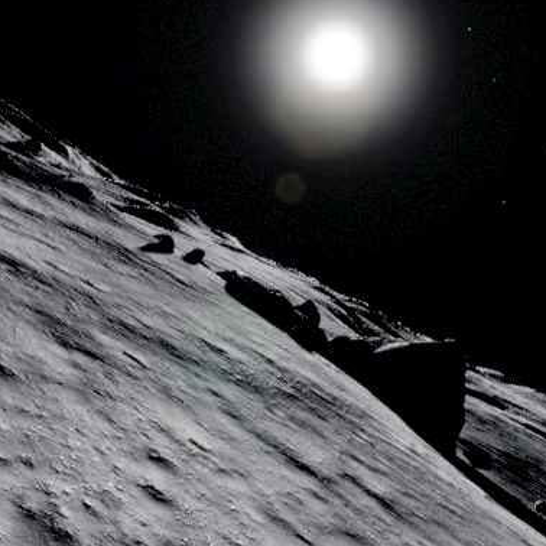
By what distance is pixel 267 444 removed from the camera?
11.6 metres

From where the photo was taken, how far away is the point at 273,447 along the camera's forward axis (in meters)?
11.6

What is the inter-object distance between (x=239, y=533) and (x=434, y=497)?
870 centimetres

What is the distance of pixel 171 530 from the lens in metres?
6.78

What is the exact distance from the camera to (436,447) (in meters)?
25.1

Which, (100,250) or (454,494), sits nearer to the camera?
(454,494)

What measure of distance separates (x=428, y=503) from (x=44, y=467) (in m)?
10.5

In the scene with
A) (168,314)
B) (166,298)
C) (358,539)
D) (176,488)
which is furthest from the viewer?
(166,298)

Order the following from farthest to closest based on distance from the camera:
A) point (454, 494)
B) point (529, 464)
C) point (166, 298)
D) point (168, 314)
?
point (529, 464) → point (166, 298) → point (168, 314) → point (454, 494)

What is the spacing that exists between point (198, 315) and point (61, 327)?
414 inches

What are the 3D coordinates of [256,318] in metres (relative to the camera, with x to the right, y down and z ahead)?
(-1.07, 2.80, 30.45)

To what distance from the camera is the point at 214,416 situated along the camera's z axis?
37.9ft

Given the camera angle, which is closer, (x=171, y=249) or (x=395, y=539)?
(x=395, y=539)

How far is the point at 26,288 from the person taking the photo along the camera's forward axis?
1370cm

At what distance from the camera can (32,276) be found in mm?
15140

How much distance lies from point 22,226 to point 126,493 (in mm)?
19165

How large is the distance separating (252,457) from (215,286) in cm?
2516

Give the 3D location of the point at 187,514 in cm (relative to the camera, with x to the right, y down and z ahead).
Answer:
(-127, 354, 730)

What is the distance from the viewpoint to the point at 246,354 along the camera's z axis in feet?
64.8

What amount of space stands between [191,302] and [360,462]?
530 inches

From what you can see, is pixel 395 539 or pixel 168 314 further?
pixel 168 314

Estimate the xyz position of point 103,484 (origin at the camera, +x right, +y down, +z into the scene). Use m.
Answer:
(-2.41, 2.96, 6.96)

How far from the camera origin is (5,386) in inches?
318
